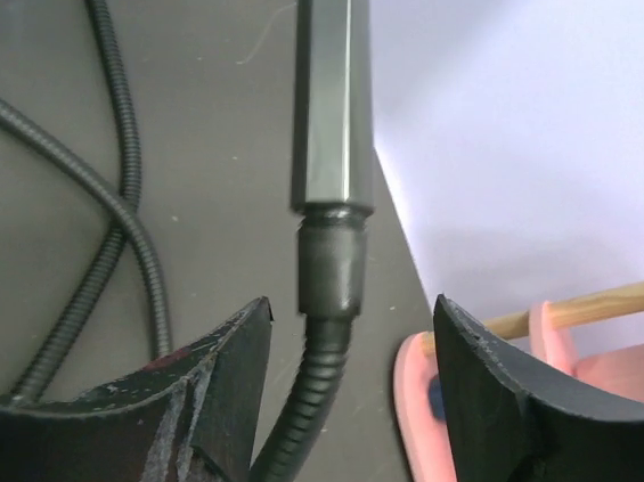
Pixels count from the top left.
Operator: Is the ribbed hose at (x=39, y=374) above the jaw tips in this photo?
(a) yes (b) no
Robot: b
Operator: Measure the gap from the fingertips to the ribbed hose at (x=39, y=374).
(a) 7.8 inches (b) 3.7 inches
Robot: a
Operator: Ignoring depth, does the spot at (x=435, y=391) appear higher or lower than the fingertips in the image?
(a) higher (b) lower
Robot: b
